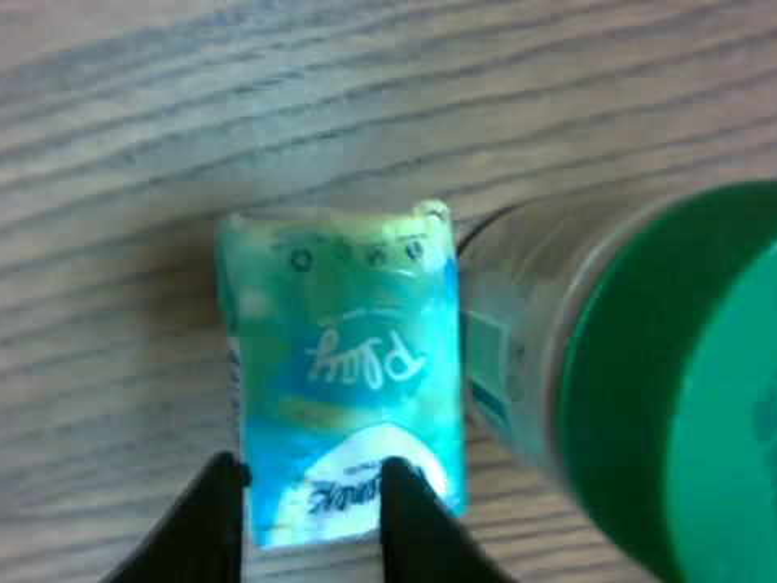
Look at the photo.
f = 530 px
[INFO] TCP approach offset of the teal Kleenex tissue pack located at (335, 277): 2.3 centimeters
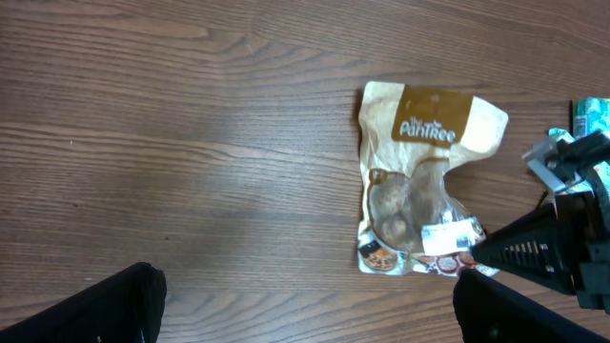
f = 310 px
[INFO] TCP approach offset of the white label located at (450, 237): 19.8 centimeters
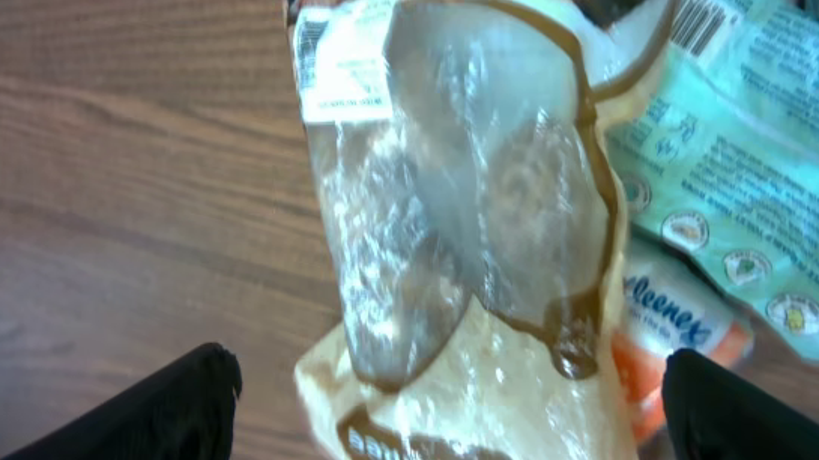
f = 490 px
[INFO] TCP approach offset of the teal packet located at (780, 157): 4.7 centimeters
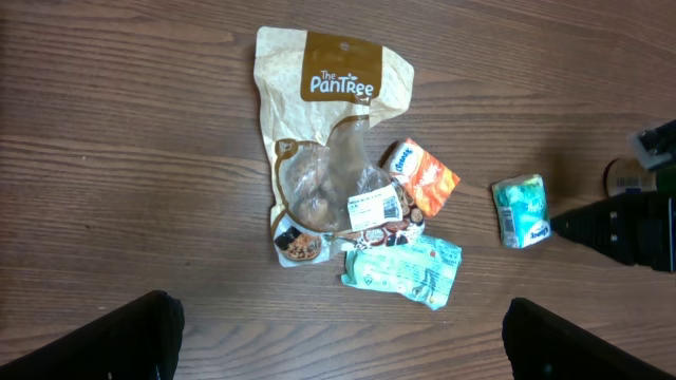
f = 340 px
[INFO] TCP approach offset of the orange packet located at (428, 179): 24.9 centimeters
